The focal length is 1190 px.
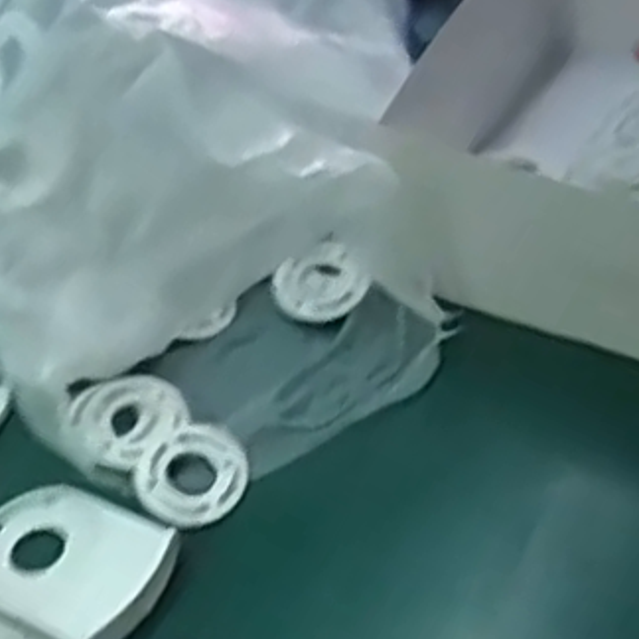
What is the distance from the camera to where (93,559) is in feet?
1.566

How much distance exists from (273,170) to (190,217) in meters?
0.046

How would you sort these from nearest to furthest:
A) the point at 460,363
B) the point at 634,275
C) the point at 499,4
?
the point at 634,275 < the point at 460,363 < the point at 499,4

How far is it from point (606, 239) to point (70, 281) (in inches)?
9.08

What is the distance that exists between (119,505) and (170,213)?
122 millimetres

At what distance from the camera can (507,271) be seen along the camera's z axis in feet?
1.681

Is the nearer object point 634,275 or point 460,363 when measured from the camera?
point 634,275

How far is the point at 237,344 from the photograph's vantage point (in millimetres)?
549

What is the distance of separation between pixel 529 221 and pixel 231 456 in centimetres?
15.9

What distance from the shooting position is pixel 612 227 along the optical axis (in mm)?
468

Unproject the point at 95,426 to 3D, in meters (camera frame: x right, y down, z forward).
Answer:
(-0.095, 0.046, 0.518)

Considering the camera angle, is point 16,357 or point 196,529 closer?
point 196,529

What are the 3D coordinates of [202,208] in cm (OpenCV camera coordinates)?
(-4.8, -4.6, 49.9)

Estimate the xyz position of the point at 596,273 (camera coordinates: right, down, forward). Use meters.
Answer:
(0.115, -0.019, 0.486)

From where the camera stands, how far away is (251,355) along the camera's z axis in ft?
1.790

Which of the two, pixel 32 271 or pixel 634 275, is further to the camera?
pixel 32 271

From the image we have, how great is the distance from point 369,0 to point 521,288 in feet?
0.635

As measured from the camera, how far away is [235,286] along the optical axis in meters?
0.535

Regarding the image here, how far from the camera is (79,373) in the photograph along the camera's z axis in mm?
538

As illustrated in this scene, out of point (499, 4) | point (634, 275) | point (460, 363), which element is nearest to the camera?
point (634, 275)

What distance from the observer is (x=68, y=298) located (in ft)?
1.737

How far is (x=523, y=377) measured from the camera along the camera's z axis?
20.69 inches

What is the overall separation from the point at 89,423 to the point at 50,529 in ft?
0.168
